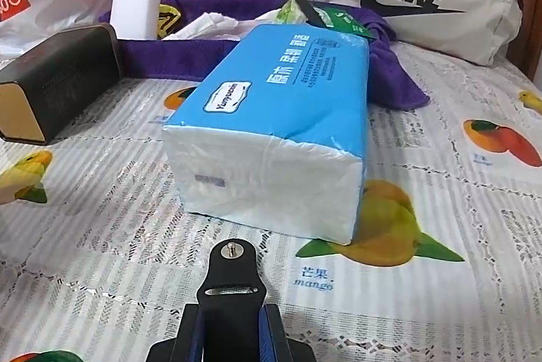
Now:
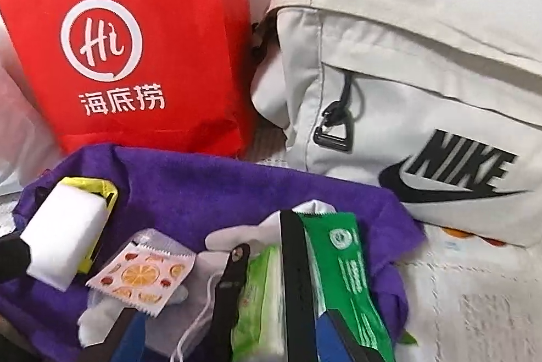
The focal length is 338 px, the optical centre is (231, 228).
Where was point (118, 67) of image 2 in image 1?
out of view
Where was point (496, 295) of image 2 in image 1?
[455, 69]
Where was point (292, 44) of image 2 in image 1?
out of view
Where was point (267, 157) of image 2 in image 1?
hidden
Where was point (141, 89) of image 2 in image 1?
out of view
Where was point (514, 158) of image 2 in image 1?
out of view
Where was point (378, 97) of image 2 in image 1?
out of view
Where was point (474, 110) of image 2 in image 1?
out of view
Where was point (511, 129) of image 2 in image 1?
out of view
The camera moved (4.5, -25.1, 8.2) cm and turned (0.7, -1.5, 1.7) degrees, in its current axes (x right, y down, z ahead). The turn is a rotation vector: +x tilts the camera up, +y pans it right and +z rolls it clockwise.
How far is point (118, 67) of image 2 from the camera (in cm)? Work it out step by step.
Match in image 1: out of view, so can't triangulate
Depth by eye ≈ 27.3 cm
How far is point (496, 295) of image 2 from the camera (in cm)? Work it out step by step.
Match in image 1: (455, 69)
Lens distortion: too large to triangulate
Depth by eye ≈ 22.0 cm
